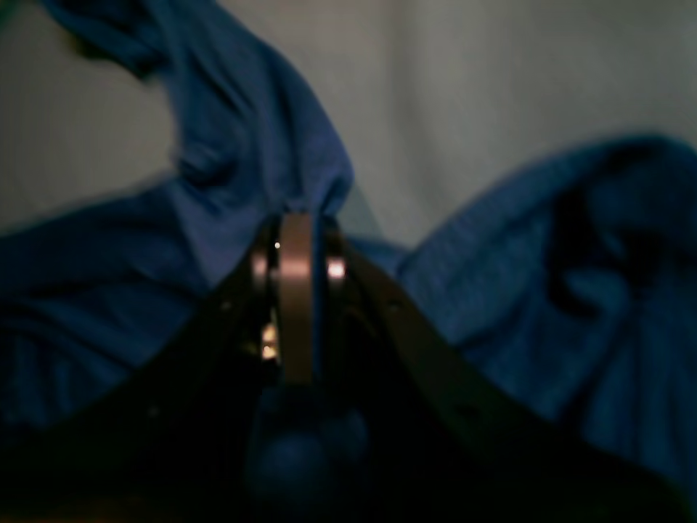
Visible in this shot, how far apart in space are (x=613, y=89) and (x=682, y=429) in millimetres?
108

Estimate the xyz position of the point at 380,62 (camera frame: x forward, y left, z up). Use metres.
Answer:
(0.190, -0.014, 0.093)

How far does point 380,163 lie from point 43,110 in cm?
38.7

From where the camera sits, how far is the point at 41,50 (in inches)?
15.14

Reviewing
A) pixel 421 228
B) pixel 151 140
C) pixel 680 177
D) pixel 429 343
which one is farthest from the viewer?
pixel 151 140

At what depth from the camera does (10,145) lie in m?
0.41

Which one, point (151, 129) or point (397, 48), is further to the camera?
point (151, 129)

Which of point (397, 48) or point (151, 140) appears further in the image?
point (151, 140)

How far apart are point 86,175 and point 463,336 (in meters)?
0.34

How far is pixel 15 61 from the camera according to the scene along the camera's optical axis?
1.366 ft

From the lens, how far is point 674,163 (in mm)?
128

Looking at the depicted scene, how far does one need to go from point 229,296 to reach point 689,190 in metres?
0.13

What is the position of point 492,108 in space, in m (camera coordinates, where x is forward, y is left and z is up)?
(0.163, -0.056, 0.060)

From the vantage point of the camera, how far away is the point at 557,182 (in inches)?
5.14

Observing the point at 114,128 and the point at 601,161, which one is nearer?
the point at 601,161

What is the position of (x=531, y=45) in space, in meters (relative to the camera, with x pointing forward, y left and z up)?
(0.158, -0.069, 0.082)

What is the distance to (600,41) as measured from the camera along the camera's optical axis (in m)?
0.15

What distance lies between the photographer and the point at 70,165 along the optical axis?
1.095 feet

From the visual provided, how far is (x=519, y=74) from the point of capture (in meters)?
0.16

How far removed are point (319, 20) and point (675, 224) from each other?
181mm

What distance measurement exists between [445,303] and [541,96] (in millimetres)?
87

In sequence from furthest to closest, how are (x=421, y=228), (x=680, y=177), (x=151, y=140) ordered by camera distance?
(x=151, y=140) > (x=421, y=228) > (x=680, y=177)

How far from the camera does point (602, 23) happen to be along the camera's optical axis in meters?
0.15
